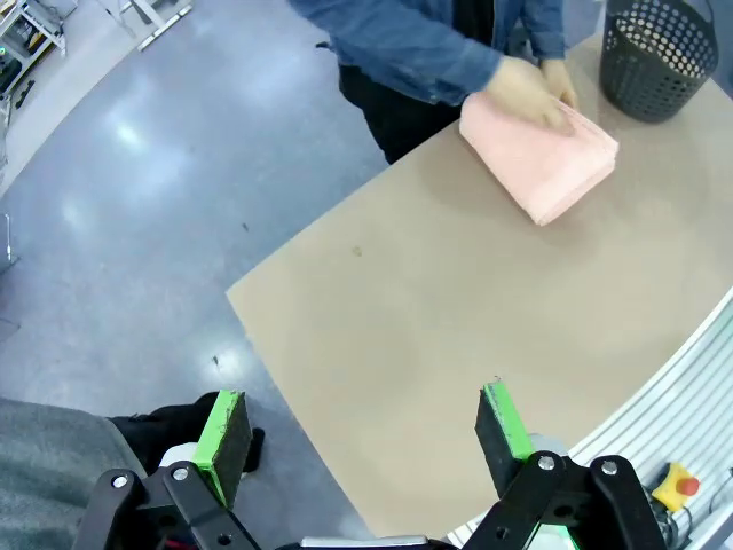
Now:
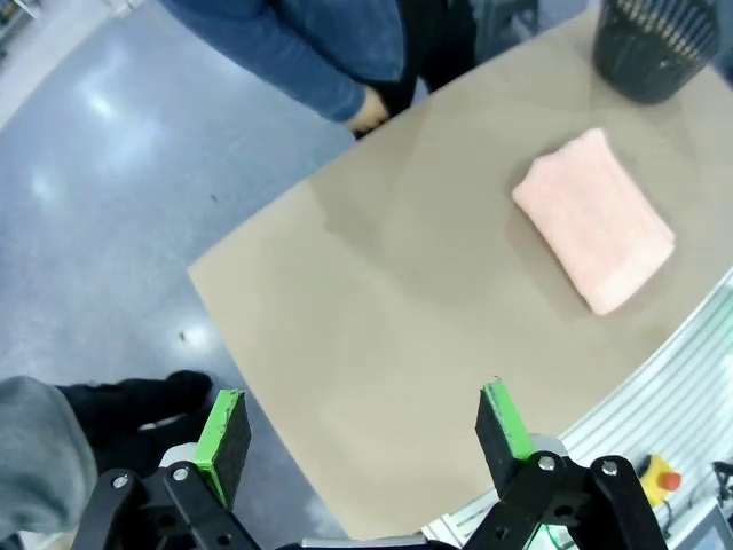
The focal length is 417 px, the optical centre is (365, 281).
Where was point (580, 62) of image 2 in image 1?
[589, 87]
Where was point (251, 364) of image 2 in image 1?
[286, 381]
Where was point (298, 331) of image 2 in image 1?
[331, 349]
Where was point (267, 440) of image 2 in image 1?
[303, 460]
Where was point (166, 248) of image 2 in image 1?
[198, 274]
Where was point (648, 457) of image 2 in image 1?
[667, 465]
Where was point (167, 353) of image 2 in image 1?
[201, 377]
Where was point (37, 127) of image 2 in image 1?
[66, 157]
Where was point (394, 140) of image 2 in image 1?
[416, 169]
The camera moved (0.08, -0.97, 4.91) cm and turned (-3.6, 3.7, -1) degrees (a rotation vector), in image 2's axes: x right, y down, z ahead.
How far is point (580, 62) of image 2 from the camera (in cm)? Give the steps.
Same point in image 1: (589, 87)
Lens distortion: too large to triangulate
Depth by eye ≈ 67.0 cm
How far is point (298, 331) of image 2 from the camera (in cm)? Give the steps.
Same point in image 1: (331, 349)
Lens distortion: small
With the camera's turn undone = (331, 349) rotated by (3.6, -3.7, 1) degrees = (303, 322)
Shift in y = 322 - 331 = -9 px, too small to triangulate
Depth by eye ≈ 66.3 cm
